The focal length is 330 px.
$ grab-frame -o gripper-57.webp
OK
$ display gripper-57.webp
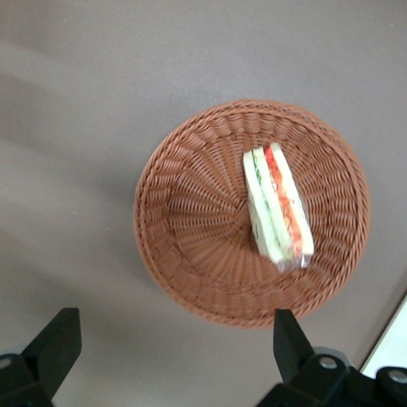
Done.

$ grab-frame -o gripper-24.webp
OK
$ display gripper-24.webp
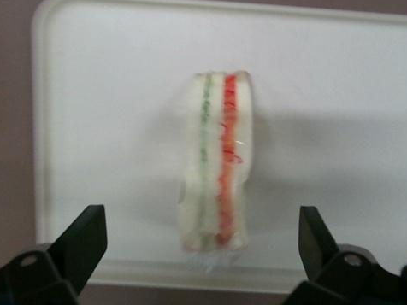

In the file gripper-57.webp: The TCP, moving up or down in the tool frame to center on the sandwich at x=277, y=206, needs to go 2.0 centimeters up.
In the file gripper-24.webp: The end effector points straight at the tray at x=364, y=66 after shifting 13.5 centimeters to the right and 6.3 centimeters up.
